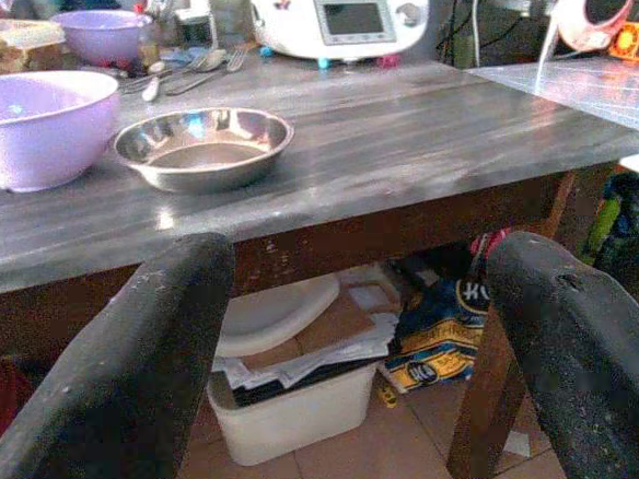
Prompt: Could you estimate how far the point at (178, 342) is from the camera (centimeters)?
Response: Depth: 7.1 cm.

Prompt: Out of the point at (360, 98) and the point at (441, 394), which is closer in?
Response: Going with the point at (360, 98).

Prompt: If you measured from the camera, would the point at (542, 213) or the point at (6, 13) be closer?
Response: That would be the point at (542, 213).

Prompt: Need depth of the point at (472, 325) from the camera. Answer in centimeters.
Response: That's 90.7 cm.

Prompt: Along the viewing direction, how far away is the point at (524, 336) (centimeters)?
Response: About 8.1 cm from the camera.

Prompt: Roughly how far is the point at (441, 394) from the point at (472, 325) in the actual scene (centimeters)?
Response: Straight line: 21.0 cm.

Prompt: The point at (542, 213) and the point at (6, 13): distance (centimeters)?
Response: ~81.5 cm

